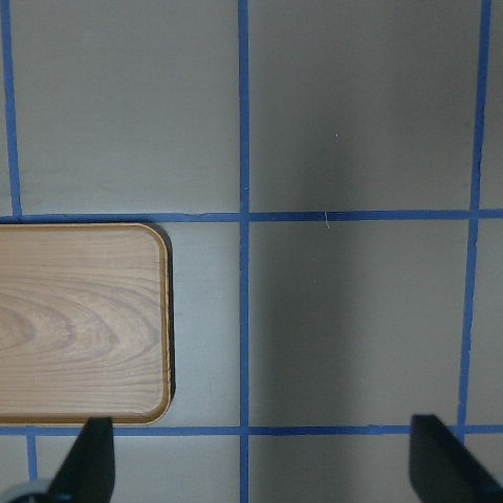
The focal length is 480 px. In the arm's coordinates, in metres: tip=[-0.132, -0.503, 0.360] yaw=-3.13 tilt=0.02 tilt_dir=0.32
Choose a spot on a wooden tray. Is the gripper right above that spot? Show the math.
Wooden tray: at (21, 324)
Going straight down, the gripper lands at: (240, 267)
Error right in the picture ≈ -0.242 m
Error up in the picture ≈ -0.059 m
Picture right, in the arm's axes = (cos(yaw), sin(yaw)) = (cos(-3.13), sin(-3.13)) = (-1.000, -0.012)
Picture up, in the arm's axes = (-sin(yaw), cos(yaw)) = (0.012, -1.000)
Move = error right × picture right + error up × picture up = -0.242 × (-1.000, -0.012) + (-0.059) × (0.012, -1.000) = (0.241, 0.062) m
Goal = tip + move = (-0.132, -0.503) + (0.241, 0.062) = (0.109, -0.441) m
Length of the move = √(0.241² + 0.062²) = 0.249 m
Lined up (within 0.02 m)? 0.249 ≥ 0.02, so no
